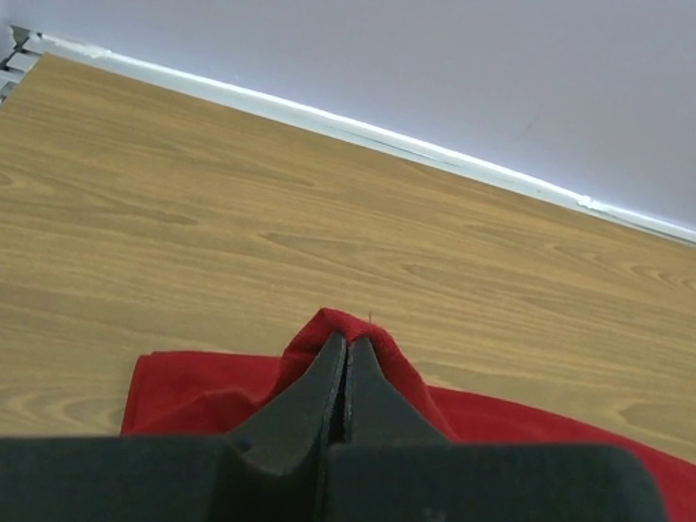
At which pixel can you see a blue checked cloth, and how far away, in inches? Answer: The camera can't see the blue checked cloth from here.
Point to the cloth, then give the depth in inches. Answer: column 223, row 389, 13.8 in
